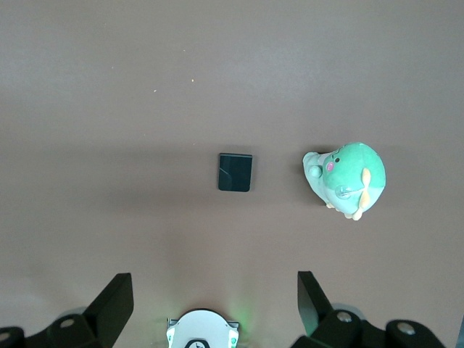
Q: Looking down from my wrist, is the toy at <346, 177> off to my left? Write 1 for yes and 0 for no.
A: 0
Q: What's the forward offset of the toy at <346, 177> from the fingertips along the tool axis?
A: 296mm.
